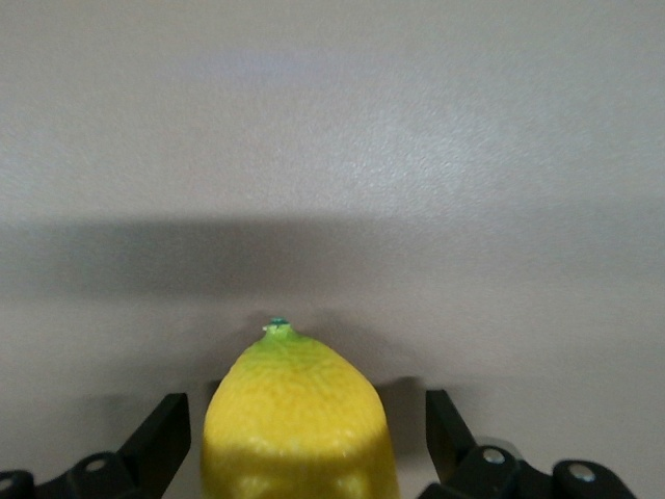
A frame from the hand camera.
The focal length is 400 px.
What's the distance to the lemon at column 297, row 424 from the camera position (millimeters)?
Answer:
107 millimeters
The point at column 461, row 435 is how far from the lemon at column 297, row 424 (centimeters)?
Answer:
4.9 centimeters
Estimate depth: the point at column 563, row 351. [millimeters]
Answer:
157 millimeters
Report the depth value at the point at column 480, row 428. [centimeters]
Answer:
15.9 centimeters
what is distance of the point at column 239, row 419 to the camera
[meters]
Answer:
0.111 meters
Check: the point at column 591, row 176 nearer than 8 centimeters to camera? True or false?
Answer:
false
